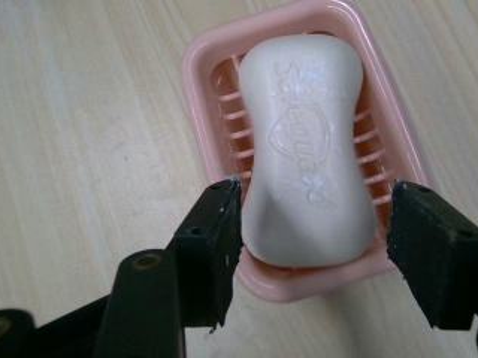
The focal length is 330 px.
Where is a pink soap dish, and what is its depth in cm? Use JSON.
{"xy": [387, 154], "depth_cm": 14.1}
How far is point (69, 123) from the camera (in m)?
0.178
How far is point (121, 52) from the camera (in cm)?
18.3
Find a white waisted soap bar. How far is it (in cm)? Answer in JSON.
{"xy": [308, 220], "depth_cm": 11.3}
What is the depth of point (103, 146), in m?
0.174
